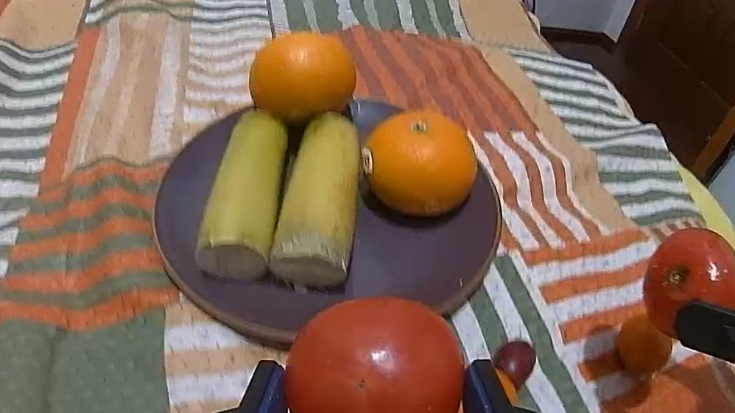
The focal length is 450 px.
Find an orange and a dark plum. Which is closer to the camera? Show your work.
Orange: at (420, 163), depth ≈ 22.8 cm
Dark plum: at (515, 359), depth ≈ 19.3 cm
Compare the depths: 19.3 < 22.8
Answer: dark plum
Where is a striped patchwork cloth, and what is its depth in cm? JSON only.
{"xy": [67, 238], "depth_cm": 21.6}
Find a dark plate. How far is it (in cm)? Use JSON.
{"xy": [420, 268], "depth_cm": 23.0}
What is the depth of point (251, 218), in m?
0.202
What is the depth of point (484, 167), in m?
0.272
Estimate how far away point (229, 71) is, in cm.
32.2
